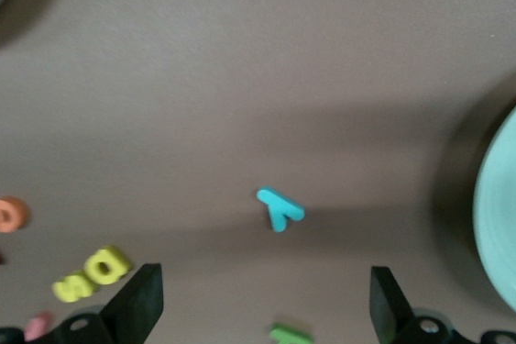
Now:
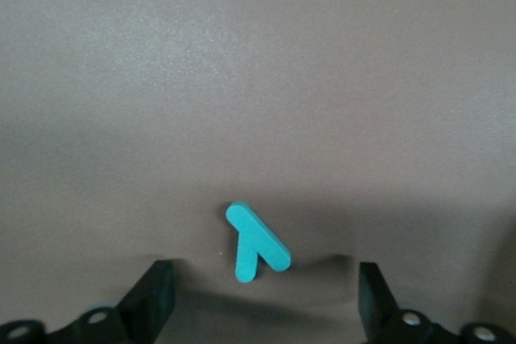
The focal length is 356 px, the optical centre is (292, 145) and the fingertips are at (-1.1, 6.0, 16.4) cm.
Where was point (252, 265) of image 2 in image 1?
[282, 222]
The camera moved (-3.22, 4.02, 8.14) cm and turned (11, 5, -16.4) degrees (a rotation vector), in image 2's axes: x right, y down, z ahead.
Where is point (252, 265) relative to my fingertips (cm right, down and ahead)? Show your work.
Same point in image 1: (282, 222)
Lens distortion: small
With the camera's turn undone = (282, 222) rotated by (-11, -5, 16.4) degrees = (216, 287)
Shift in x = 216 - 252 = -36 px
Pixels from centre = 216 - 292 = -76 px
Depth = (focal length · move right - pixels from centre · move ahead) / shift = (356 · (-3.22) - (-76) · 8.14) / (-36) = (-1146.32 - (-618.64)) / (-36) = -527.68 / (-36) = 14.7 cm
Right of the camera = (x - centre x) · depth / focal length = (252 - 292) · 14.7 / 356 = -1.7 cm
Down from the camera = (y - centre y) · depth / focal length = (265 - 145) · 14.7 / 356 = 5.0 cm
Offset = (right, down, depth) - fingertips = (-1.7, 5.0, 14.7) - (-1.1, 6.0, 16.4) = (-0.6, -1.0, -1.7) cm
If I closed now, would that point be between the fingertips? maybe
